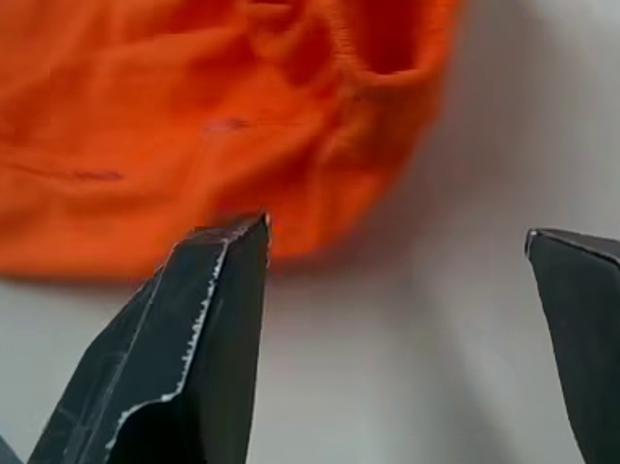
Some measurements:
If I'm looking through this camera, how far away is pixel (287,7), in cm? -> Pixel (287,7) sits 20.0 cm from the camera.
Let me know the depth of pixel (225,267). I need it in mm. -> The depth of pixel (225,267) is 74 mm.
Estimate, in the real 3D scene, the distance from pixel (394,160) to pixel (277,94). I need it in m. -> The actual distance between pixel (394,160) and pixel (277,94) is close to 0.057 m.
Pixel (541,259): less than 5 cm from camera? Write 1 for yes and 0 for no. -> 0
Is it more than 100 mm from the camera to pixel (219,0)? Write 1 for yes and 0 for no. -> 1
